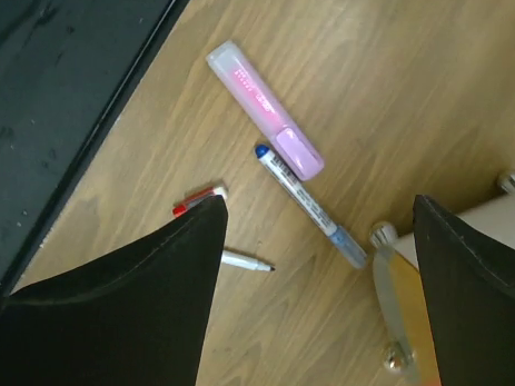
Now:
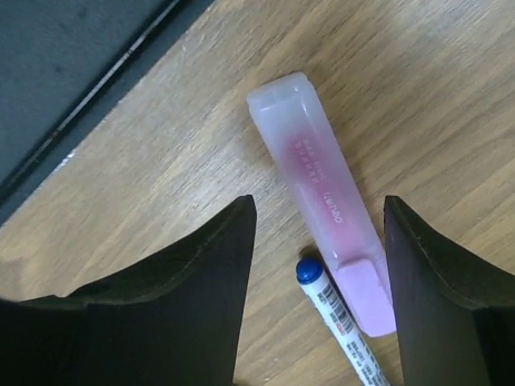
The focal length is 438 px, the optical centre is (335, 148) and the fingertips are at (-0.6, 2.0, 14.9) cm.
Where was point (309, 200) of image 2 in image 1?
[250, 102]
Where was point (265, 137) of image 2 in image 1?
[220, 72]
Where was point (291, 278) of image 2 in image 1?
[255, 161]
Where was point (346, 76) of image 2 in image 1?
[250, 39]
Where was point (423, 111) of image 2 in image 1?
[292, 47]
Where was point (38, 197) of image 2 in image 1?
[102, 151]
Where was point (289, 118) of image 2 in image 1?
[229, 59]
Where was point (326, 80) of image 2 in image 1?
[241, 43]
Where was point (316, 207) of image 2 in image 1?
[254, 105]
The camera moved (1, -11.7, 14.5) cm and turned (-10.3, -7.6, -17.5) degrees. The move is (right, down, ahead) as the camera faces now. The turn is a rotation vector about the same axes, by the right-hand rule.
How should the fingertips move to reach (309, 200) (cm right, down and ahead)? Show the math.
In image 1: (250, 102)
Lens distortion: small
Corrected for the turn = (250, 102) rotated by (10.3, 7.6, 17.5) degrees = (336, 7)
Disparity in y = 7 - 200 = -193 px
Pixels from centre = 7 - 148 = -141 px
Depth = (focal length * move down - pixels from centre * move ahead) / disparity = (438 * (-11.7) - (-141) * 14.5) / (-193) = (-5124.6 - (-2044.5)) / (-193) = -3080.1 / (-193) = 16.0 cm
Right of the camera = (x - centre x) * depth / focal length = (309 - 335) * 16.0 / 438 = -0.9 cm
Down from the camera = (y - centre y) * depth / focal length = (200 - 148) * 16.0 / 438 = 1.9 cm
Offset = (right, down, depth) - fingertips = (-0.9, 1.9, 16.0) - (-0.6, 2.0, 14.9) = (-0.3, -0.1, 1.1) cm
Between the fingers? maybe
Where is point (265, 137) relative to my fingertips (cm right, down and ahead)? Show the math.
In image 1: (220, 72)
Lens distortion: small
Corrected for the turn = (220, 72) rotated by (10.3, 7.6, 17.5) degrees = (316, -33)
Disparity in y = -33 - 137 = -170 px
Pixels from centre = -33 - 148 = -181 px
Depth = (focal length * move down - pixels from centre * move ahead) / disparity = (438 * (-11.7) - (-181) * 14.5) / (-170) = (-5124.6 - (-2624.5)) / (-170) = -2500.1 / (-170) = 14.7 cm
Right of the camera = (x - centre x) * depth / focal length = (265 - 335) * 14.7 / 438 = -2.3 cm
Down from the camera = (y - centre y) * depth / focal length = (137 - 148) * 14.7 / 438 = -0.4 cm
Offset = (right, down, depth) - fingertips = (-2.3, -0.4, 14.7) - (-0.6, 2.0, 14.9) = (-1.7, -2.4, -0.2) cm
Between the fingers? no
